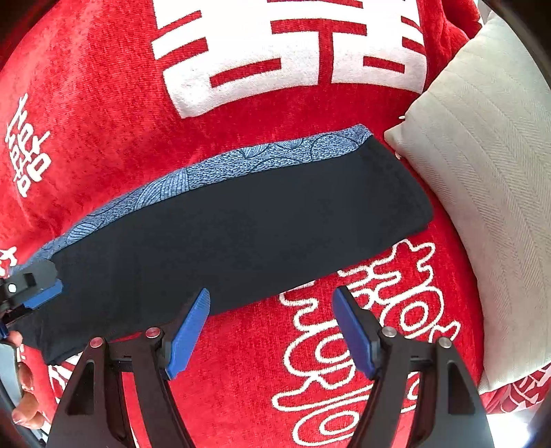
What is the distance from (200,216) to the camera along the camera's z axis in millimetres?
215

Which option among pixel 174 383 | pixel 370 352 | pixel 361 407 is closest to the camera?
pixel 370 352

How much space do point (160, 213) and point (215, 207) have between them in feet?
0.226

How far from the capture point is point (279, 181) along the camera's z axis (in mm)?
220

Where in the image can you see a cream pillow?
[482,193]

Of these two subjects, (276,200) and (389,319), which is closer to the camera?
(389,319)

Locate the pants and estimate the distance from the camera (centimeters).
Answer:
[241, 220], 21.0 centimeters

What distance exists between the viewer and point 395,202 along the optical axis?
0.191m

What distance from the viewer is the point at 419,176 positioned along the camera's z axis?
0.707ft

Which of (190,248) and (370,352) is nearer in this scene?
(370,352)

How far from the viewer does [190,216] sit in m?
0.216

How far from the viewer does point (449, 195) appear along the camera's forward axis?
0.165 meters

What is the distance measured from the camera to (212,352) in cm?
18.0

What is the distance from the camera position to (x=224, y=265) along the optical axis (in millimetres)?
197

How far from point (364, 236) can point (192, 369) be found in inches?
8.65

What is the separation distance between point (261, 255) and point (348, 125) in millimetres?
215

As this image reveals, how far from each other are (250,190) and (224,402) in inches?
8.75

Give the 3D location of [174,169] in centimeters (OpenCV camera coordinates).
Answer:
(-13.3, -8.9, 26.1)

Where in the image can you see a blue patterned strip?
[220, 169]

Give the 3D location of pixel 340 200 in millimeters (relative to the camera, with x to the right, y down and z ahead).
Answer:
(70, -35, 209)

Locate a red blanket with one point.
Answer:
(103, 113)
